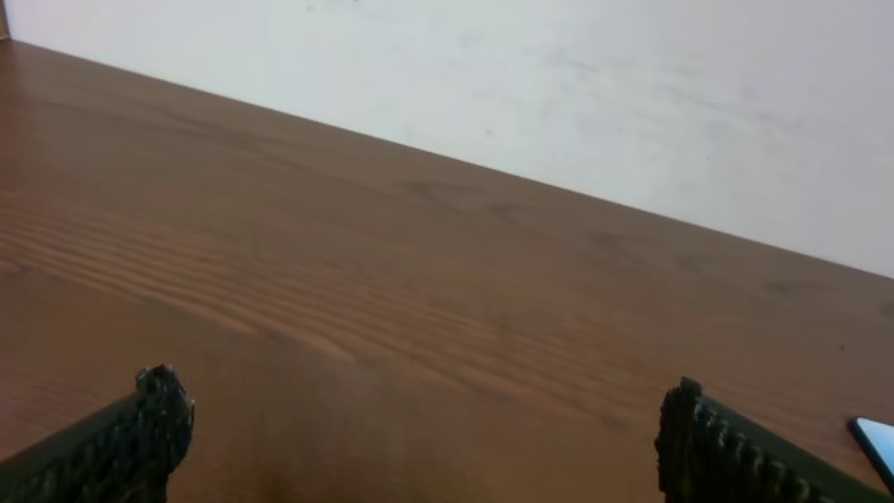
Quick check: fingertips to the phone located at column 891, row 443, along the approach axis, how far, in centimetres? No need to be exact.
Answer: Only counting the approach direction, the phone located at column 891, row 443 is forward of the fingertip plane by 19 centimetres.
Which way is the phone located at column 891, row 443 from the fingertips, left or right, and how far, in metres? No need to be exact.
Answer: The horizontal offset in the image from the tool tip to the phone located at column 891, row 443 is 0.33 metres to the right.
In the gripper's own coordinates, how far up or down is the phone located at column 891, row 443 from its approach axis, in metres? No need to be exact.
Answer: The gripper's vertical error to the phone located at column 891, row 443, expressed in its own frame, is 0.22 metres down.
